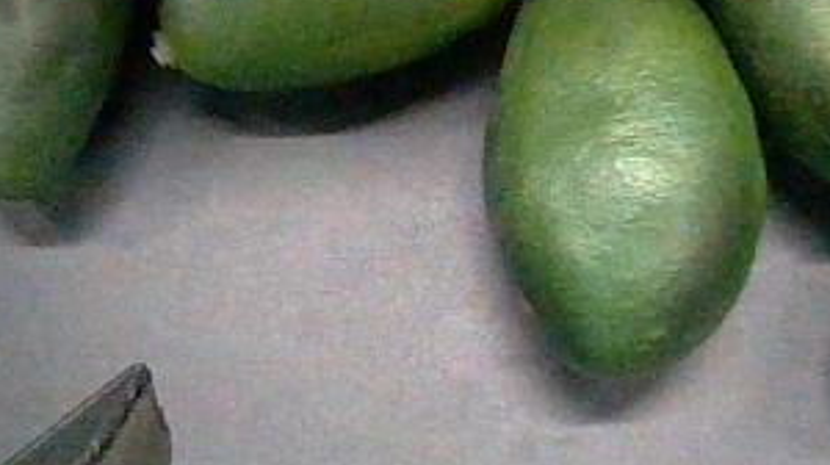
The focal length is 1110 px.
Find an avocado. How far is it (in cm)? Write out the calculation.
Location: (626, 150)
Edge pixels: (484, 199), (750, 104)
Apparent size = √((750 - 484)² + (199 - 104)²) = 282 px
Actual size ≈ 5.4 cm
Distance from the camera = focal length × actual size / apparent size = 1110 × 5.4 / 282 = 21.3 cm
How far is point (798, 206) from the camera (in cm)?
24.6
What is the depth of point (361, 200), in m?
0.243
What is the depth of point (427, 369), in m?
0.234
